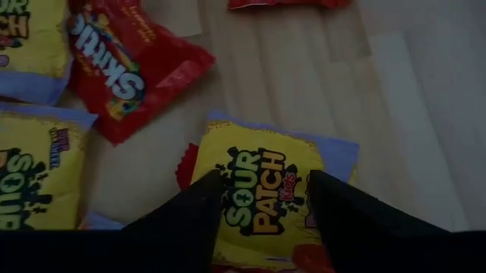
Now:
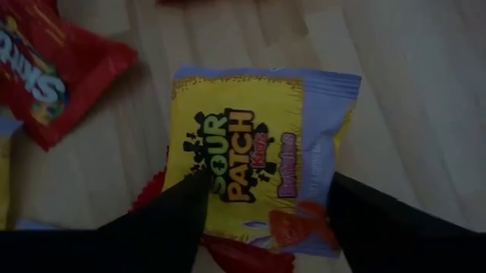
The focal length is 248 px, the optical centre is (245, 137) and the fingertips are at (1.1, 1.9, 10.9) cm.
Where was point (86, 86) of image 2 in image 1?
[163, 86]
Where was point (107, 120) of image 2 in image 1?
[175, 121]
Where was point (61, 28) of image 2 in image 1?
[152, 30]
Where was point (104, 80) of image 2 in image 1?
[180, 83]
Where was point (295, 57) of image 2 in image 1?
[357, 77]
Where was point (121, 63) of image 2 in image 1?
[199, 67]
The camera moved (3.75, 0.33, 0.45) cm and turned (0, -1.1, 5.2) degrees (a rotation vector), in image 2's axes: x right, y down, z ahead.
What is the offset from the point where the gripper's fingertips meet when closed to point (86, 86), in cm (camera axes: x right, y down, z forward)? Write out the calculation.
In image 1: (163, 86)
Lens distortion: small
With the camera's turn undone = (163, 86) rotated by (0, 1.1, -5.2) degrees = (164, 94)
Disparity in x = 164 - 86 = 78 px
Pixels from centre = 164 - 245 = -81 px
Depth = (focal length * move right - pixels from centre * move ahead) / disparity = (248 * 3.75 - (-81) * 0.45) / 78 = (930 - (-36.45)) / 78 = 966.45 / 78 = 12.4 cm
Right of the camera = (x - centre x) * depth / focal length = (86 - 245) * 12.4 / 248 = -8.0 cm
Down from the camera = (y - centre y) * depth / focal length = (86 - 137) * 12.4 / 248 = -2.5 cm
From the fingertips = (right, down, depth) - fingertips = (-8.0, -2.5, 12.4) - (1.1, 1.9, 10.9) = (-9.1, -4.4, 1.5) cm
Would the fingertips close on that exact spot? no
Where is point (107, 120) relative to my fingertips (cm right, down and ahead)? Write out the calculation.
In image 1: (175, 121)
Lens distortion: small
With the camera's turn undone = (175, 121) rotated by (0, 1.1, -5.2) degrees = (179, 127)
Disparity in x = 179 - 107 = 72 px
Pixels from centre = 179 - 245 = -66 px
Depth = (focal length * move right - pixels from centre * move ahead) / disparity = (248 * 3.75 - (-66) * 0.45) / 72 = (930 - (-29.7)) / 72 = 959.7 / 72 = 13.3 cm
Right of the camera = (x - centre x) * depth / focal length = (107 - 245) * 13.3 / 248 = -7.4 cm
Down from the camera = (y - centre y) * depth / focal length = (120 - 137) * 13.3 / 248 = -0.9 cm
From the fingertips = (right, down, depth) - fingertips = (-7.4, -0.9, 13.3) - (1.1, 1.9, 10.9) = (-8.5, -2.8, 2.4) cm
Would the fingertips close on that exact spot? no
